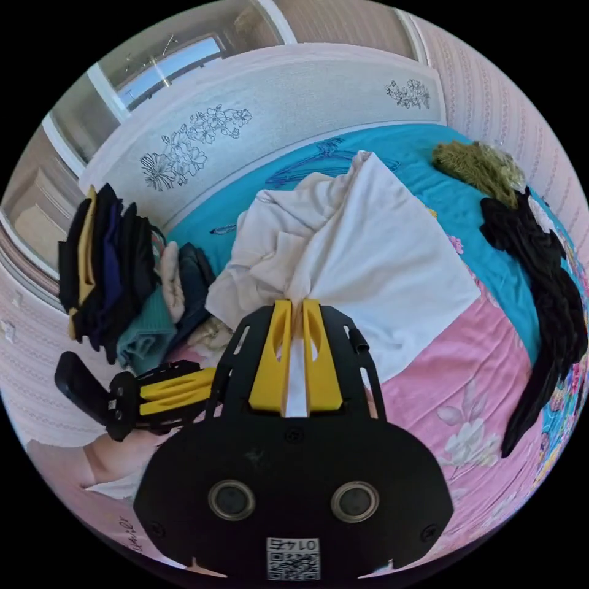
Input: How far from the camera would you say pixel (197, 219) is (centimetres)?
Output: About 55.4 centimetres.
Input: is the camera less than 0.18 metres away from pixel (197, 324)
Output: No.
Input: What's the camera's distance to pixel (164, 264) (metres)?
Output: About 0.342 metres.
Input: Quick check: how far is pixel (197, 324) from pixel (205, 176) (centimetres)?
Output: About 55.1 centimetres.
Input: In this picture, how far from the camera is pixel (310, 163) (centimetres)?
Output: About 51.4 centimetres.
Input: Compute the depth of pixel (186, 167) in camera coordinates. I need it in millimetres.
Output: About 438 millimetres.
